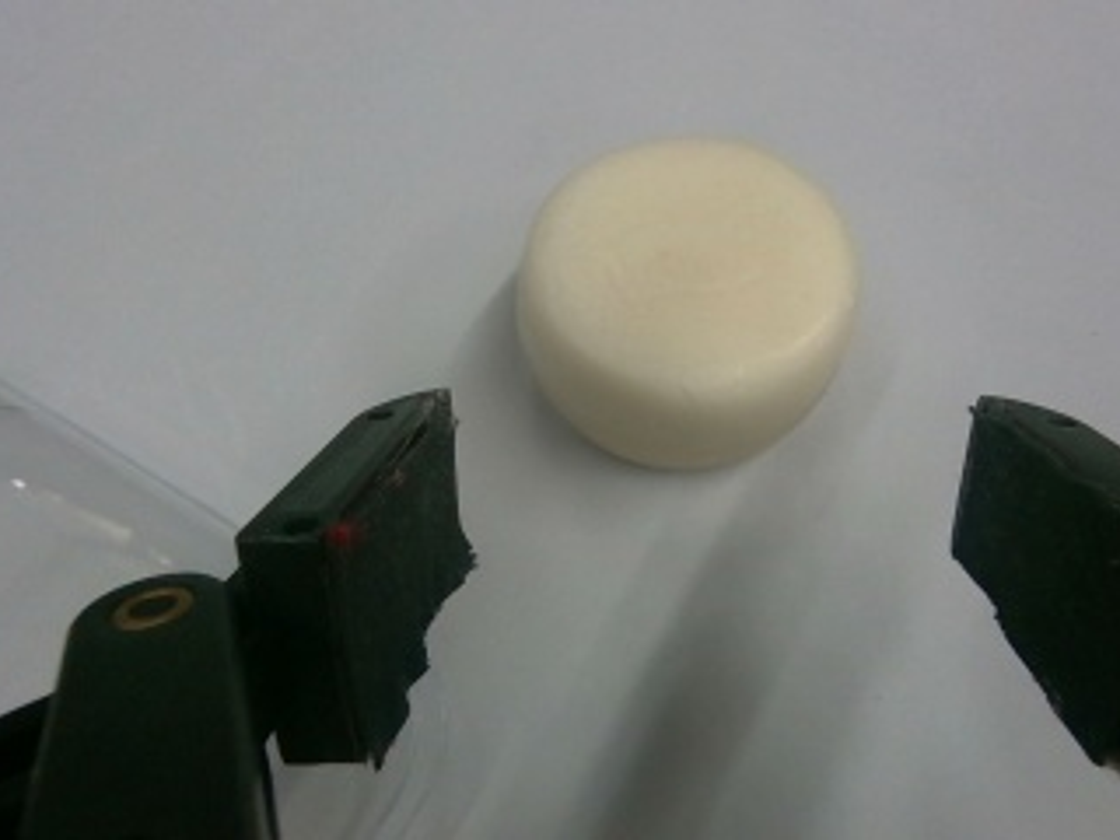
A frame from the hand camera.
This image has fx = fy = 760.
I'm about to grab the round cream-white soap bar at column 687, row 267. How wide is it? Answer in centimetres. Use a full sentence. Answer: The width across the round cream-white soap bar at column 687, row 267 works out to 6.2 cm.
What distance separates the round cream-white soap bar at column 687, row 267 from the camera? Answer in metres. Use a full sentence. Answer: The range from the camera to the round cream-white soap bar at column 687, row 267 is 0.142 m.
